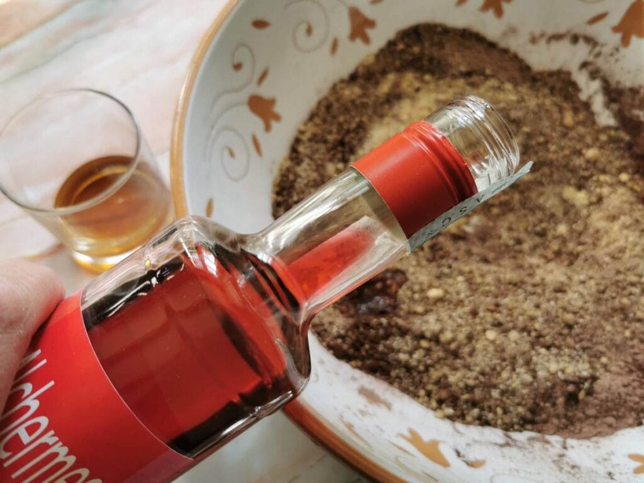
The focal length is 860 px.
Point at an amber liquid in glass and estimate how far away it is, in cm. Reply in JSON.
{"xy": [114, 209], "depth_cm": 41.1}
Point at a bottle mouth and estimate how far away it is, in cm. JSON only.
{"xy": [478, 138], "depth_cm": 28.6}
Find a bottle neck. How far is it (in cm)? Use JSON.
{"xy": [331, 241], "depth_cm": 30.3}
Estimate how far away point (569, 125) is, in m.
0.440
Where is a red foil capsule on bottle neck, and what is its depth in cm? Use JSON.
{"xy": [417, 175], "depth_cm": 26.5}
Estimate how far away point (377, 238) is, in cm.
30.1
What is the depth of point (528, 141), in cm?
43.7
